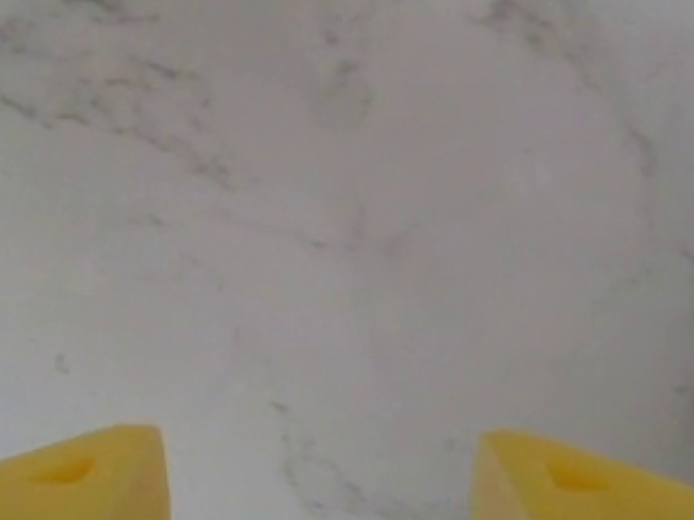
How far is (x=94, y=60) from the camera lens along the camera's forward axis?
0.173 metres

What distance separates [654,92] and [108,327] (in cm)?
16.7

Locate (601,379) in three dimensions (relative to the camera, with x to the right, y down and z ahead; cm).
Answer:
(7.2, 3.4, 25.8)

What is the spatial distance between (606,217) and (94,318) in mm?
145

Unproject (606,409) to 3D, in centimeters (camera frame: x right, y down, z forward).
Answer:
(7.4, 4.2, 26.1)

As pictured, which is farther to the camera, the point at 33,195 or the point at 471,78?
the point at 471,78

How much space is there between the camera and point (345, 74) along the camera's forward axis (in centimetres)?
20.3

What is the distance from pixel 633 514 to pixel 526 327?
169mm

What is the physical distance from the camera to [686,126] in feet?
0.865

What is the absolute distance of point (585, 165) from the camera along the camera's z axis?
24.5 centimetres

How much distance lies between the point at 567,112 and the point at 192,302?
0.115 meters

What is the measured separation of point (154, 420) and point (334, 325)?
4.7 cm

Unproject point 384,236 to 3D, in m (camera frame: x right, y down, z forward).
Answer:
(0.009, -0.006, 0.214)

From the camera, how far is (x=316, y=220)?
0.669ft

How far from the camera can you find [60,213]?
17.4 cm

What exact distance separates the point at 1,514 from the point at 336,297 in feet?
0.460

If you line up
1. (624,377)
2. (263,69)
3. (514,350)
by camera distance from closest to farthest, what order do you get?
(263,69), (514,350), (624,377)

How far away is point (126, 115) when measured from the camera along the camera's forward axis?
17.8 cm

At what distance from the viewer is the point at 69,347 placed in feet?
0.586

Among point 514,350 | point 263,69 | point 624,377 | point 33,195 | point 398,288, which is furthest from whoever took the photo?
point 624,377

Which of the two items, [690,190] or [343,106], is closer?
[343,106]

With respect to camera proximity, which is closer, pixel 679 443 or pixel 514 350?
pixel 514 350

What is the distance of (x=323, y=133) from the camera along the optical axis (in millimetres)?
202
